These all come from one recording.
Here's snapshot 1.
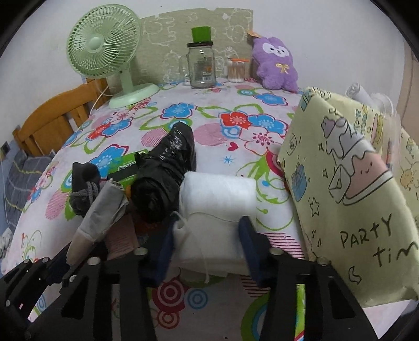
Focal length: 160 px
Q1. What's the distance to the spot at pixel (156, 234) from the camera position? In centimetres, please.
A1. 9.3 cm

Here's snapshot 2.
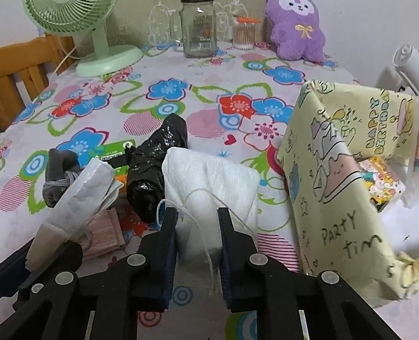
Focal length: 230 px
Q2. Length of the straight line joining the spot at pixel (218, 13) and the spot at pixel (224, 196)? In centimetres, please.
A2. 56.1 cm

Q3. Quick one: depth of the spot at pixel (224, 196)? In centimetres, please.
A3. 14.1 cm

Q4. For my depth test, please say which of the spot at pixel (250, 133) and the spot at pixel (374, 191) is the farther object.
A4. the spot at pixel (250, 133)

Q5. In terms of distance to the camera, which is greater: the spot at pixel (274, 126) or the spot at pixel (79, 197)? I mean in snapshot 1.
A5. the spot at pixel (274, 126)

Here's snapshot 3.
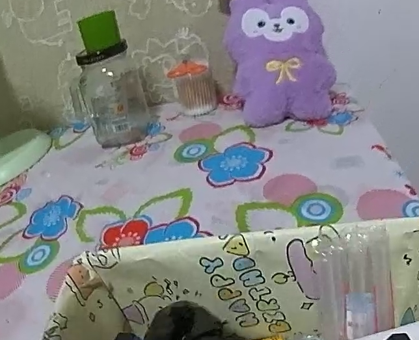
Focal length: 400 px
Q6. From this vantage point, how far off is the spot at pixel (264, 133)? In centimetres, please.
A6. 50.6 cm

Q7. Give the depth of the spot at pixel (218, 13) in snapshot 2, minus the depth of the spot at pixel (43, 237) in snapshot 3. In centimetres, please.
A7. 10.2 cm

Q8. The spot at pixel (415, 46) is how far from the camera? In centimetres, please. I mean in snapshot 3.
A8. 59.4 cm

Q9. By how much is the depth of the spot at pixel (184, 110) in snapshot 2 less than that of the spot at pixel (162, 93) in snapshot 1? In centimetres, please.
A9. 9.0 cm

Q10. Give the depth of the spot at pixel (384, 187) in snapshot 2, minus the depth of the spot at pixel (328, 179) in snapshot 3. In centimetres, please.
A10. -22.5 cm

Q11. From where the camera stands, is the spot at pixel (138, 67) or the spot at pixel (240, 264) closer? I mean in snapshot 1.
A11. the spot at pixel (240, 264)

